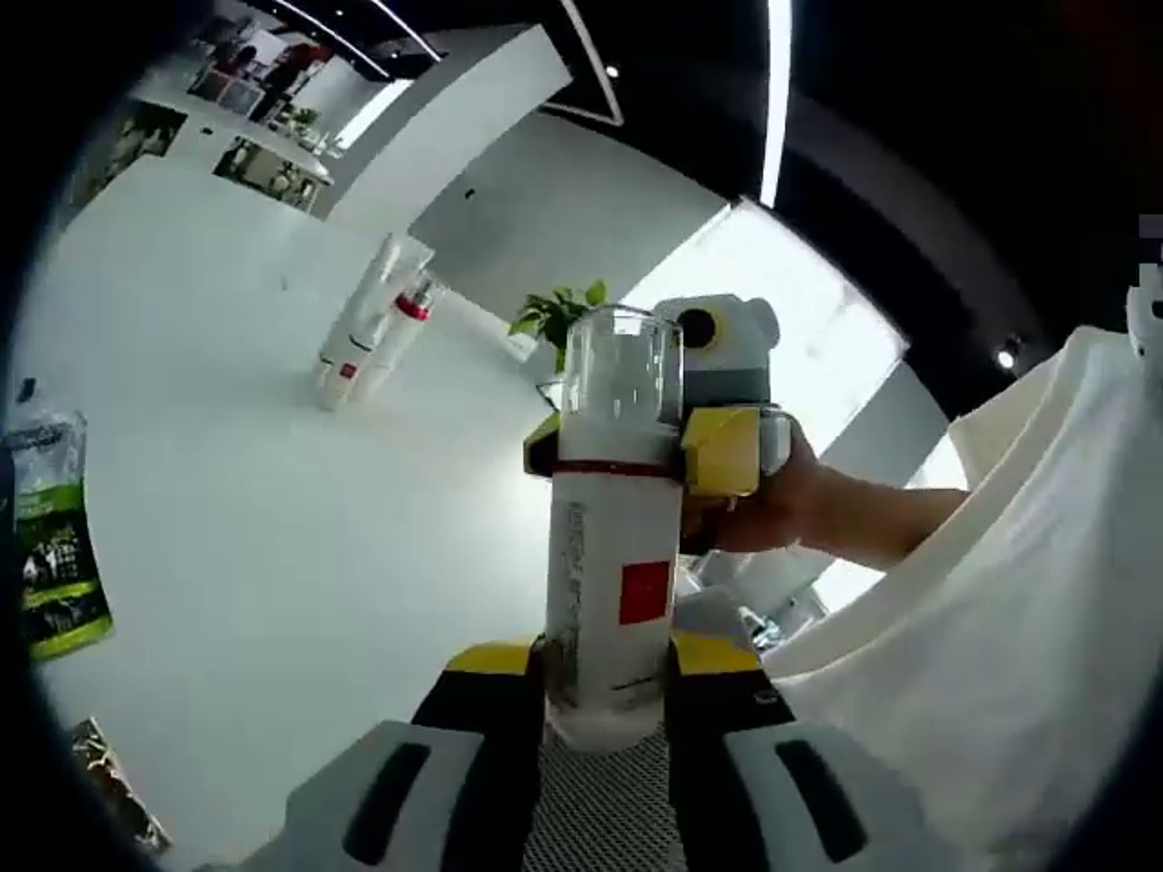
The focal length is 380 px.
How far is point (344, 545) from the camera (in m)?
0.23
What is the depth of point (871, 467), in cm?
224.4
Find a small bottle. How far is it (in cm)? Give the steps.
Location: (615, 509)
Edges: (551, 526), (678, 534)
Size in the image = √((678 − 551)² + (534 − 526)²) = 127 px
Actual size ≈ 3.3 cm
Depth = focal length × actual size ÷ size in the image = 380 × 3.3 ÷ 127 = 9.9 cm
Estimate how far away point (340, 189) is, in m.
1.62
